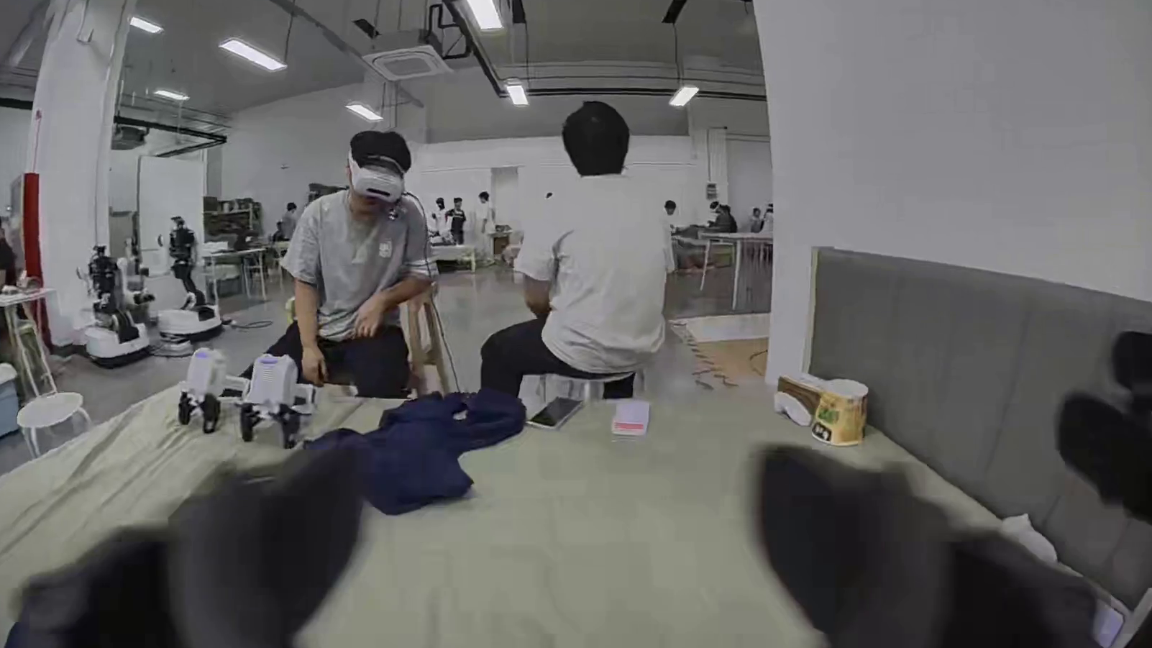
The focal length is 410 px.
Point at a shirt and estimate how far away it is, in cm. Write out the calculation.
Pixel: (599, 244)
Opposite edges: (588, 177), (602, 373)
Apparent size = √((602 − 588)² + (373 − 177)²) = 196 px
Real size ≈ 57.2 cm
Depth = focal length × real size / apparent size = 410 × 57.2 / 196 = 119.7 cm
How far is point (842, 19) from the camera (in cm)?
82.9
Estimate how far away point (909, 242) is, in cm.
70.8
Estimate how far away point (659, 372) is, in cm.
247.3
